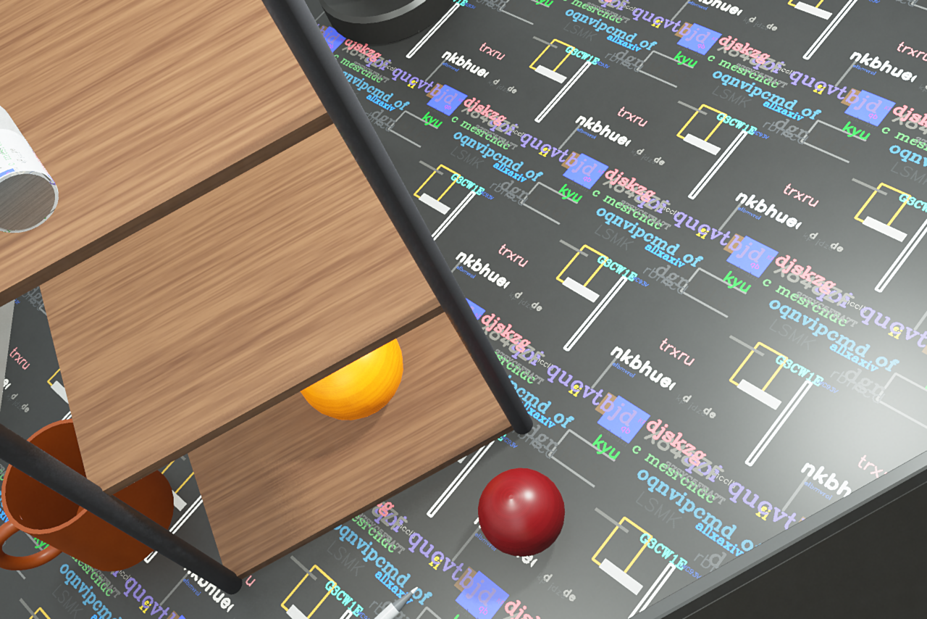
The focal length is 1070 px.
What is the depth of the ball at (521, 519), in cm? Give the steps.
True size ≈ 5.5 cm
Endpoints: (521, 468), (521, 556)
Size in pixels = 556 − 468 = 88 px
Depth = focal length × true size ÷ size in pixels = 1070 × 5.5 ÷ 88 = 66.9 cm
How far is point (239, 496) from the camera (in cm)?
78.7
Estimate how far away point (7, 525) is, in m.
0.75
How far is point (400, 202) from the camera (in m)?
0.52
